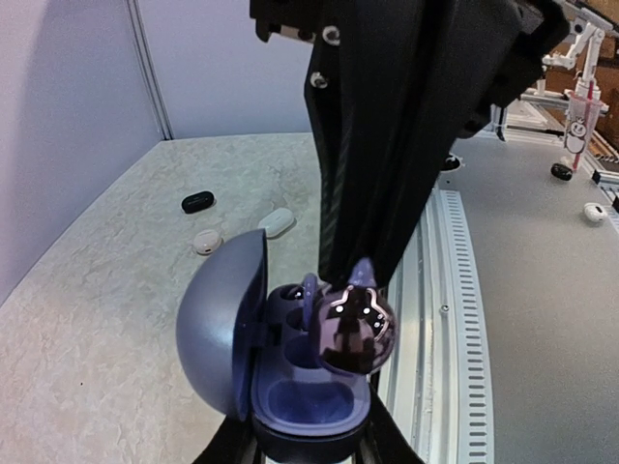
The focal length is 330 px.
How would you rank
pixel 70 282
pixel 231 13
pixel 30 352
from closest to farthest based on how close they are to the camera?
pixel 30 352 → pixel 70 282 → pixel 231 13

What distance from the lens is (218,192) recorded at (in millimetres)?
667

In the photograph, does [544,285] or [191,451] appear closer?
[191,451]

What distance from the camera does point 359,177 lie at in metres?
0.063

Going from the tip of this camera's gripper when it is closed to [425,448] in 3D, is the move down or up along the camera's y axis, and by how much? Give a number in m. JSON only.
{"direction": "down", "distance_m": 0.164}

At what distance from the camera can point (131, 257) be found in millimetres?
536

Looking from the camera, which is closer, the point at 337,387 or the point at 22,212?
the point at 337,387

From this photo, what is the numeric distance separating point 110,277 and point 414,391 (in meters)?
0.498

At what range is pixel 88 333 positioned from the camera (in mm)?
405

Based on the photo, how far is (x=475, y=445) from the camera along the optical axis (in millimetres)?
249

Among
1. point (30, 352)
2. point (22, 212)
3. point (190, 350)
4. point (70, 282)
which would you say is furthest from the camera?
point (22, 212)

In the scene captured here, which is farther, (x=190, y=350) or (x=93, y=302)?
(x=93, y=302)

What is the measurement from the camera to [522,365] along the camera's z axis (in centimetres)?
30.4

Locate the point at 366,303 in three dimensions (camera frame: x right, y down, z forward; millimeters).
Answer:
(11, 15, 62)

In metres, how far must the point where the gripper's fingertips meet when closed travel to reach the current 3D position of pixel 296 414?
0.034

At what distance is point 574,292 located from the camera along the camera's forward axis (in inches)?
14.23

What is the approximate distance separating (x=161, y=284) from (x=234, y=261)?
1.503ft

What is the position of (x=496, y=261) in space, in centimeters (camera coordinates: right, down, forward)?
(28.3, 5.1, 43.4)

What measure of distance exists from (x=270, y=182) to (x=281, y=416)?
632mm

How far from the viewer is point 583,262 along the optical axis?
0.398 metres

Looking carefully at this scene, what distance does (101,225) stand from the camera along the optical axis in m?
0.631

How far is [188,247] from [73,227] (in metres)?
0.362

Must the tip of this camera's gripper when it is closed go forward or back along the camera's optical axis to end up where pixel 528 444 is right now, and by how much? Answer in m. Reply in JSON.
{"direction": "forward", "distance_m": 0.141}

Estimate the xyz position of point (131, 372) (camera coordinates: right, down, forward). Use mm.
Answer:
(-226, 187, 356)

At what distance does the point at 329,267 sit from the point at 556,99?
140.0 centimetres

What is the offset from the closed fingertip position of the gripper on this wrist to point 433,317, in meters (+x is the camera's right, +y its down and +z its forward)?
(0.157, 0.059, 0.286)

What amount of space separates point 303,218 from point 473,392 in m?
0.382
